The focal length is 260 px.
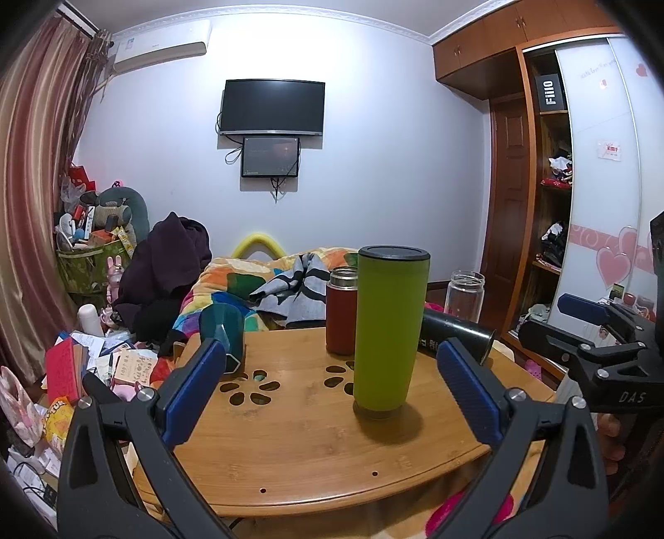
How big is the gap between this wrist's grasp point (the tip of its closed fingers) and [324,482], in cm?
15.7

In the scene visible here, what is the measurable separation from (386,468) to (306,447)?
81 mm

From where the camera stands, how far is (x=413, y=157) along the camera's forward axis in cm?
198.4

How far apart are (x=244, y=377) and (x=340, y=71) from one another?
2.17 meters

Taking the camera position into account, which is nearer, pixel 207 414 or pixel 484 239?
pixel 207 414

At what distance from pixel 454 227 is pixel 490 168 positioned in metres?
0.80

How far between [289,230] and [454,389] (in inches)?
74.35

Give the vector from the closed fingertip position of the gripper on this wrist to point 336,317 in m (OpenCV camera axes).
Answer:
(0.006, 0.037, 0.237)

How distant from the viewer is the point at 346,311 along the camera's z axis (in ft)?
1.19

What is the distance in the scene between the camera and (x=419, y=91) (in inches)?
71.12

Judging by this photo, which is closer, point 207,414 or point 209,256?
point 207,414

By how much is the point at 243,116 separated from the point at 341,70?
0.88m

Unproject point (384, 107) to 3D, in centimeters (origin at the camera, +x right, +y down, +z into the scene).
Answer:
(43.3, -134.3, 178.7)

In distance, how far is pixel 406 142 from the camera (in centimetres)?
193.0

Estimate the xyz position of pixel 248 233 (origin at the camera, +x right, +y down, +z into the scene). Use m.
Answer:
(-0.632, -0.265, 1.833)

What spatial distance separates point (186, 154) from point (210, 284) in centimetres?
130.2

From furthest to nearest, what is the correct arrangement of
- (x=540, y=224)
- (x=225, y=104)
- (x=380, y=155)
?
1. (x=380, y=155)
2. (x=225, y=104)
3. (x=540, y=224)

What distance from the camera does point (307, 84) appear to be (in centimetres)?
153.4

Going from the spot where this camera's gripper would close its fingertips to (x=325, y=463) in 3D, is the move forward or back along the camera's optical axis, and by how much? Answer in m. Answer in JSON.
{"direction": "forward", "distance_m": 0.056}

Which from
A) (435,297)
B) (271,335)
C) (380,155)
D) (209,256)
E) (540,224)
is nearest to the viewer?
(271,335)

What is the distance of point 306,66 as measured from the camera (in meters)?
1.53

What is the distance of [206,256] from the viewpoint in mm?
1036

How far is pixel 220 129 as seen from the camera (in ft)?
4.89

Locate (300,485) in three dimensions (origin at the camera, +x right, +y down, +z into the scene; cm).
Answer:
(-2.8, 18.9, 16.0)

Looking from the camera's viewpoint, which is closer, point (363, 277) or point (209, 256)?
point (363, 277)

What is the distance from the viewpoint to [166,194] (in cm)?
156.1

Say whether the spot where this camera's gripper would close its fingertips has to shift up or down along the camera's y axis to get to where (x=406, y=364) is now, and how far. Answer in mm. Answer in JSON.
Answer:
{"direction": "down", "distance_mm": 58}
